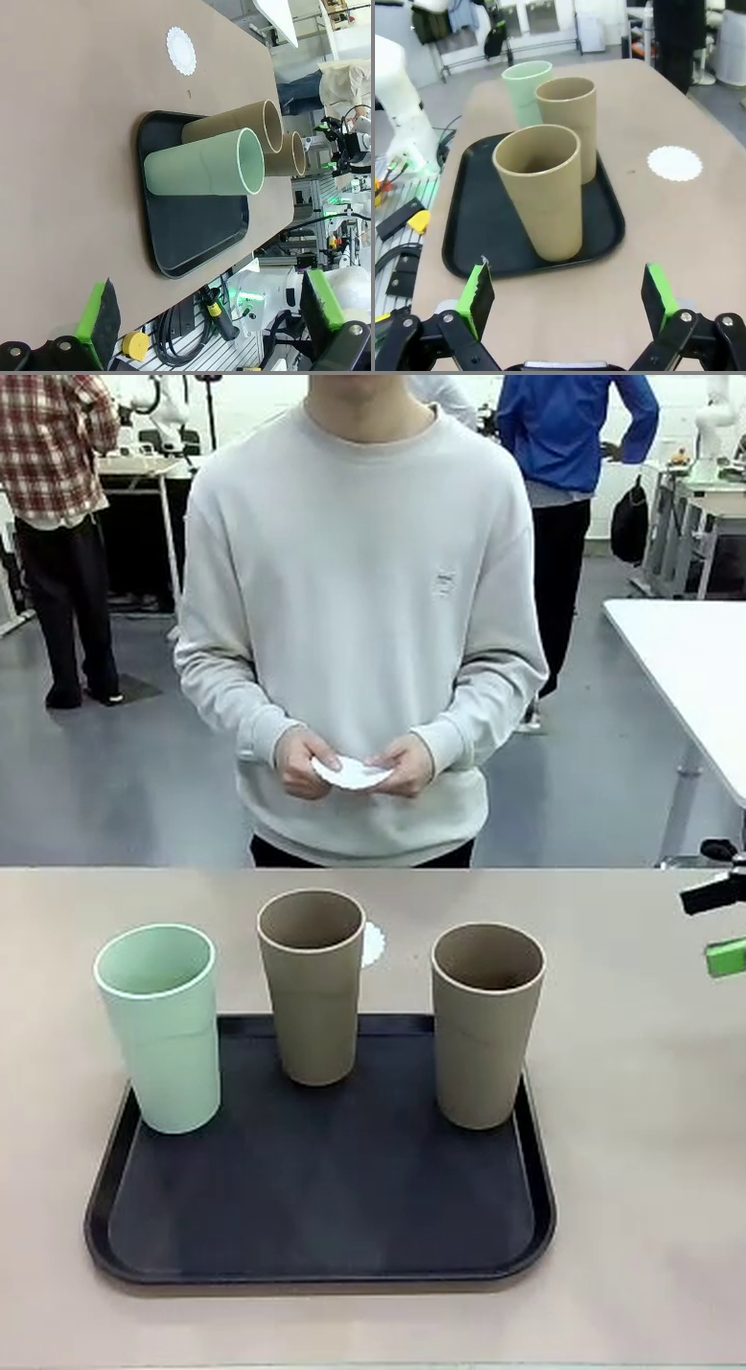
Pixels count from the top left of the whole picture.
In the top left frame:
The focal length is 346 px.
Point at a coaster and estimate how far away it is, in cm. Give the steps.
Location: (181, 52)
Edge pixels: (175, 27), (187, 75)
Span in the image = √((187 - 175)² + (75 - 27)²) = 49 px
Actual span ≈ 9.6 cm
Distance = focal length · actual span / span in the image = 346 · 9.6 / 49 = 67.8 cm
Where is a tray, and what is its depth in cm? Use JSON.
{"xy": [191, 241], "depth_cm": 58.1}
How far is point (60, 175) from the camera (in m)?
0.378
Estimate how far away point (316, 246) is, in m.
2.585
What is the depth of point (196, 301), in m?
0.811
